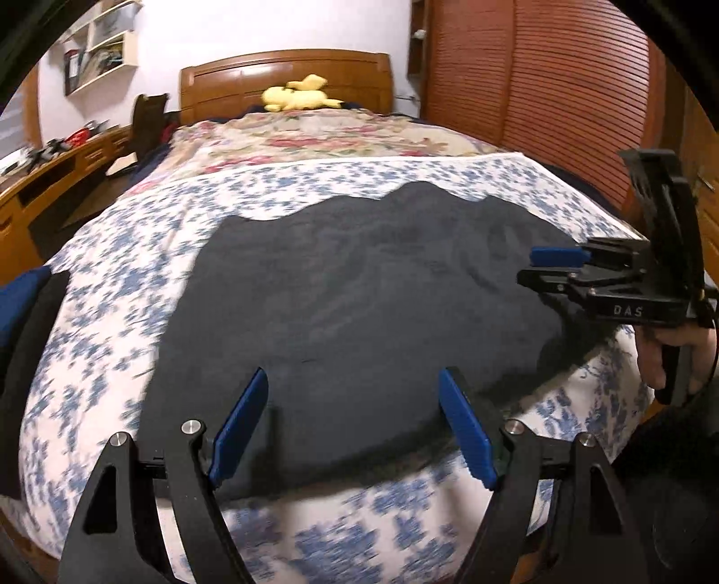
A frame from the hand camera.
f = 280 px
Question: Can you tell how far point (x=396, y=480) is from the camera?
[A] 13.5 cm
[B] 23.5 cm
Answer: [A] 13.5 cm

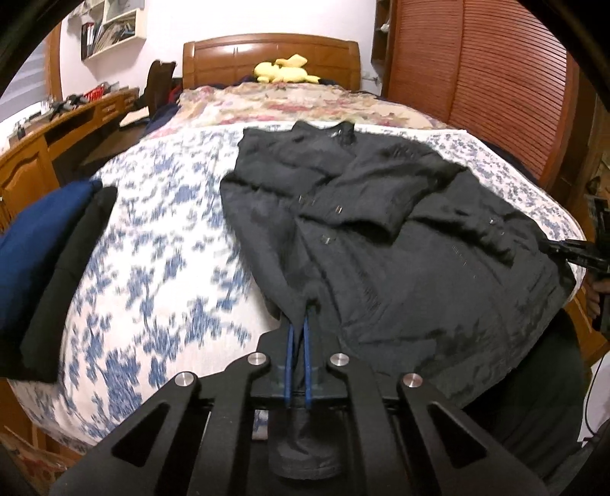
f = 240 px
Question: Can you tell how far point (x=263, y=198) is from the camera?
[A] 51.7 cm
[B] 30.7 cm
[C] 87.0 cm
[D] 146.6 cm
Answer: [B] 30.7 cm

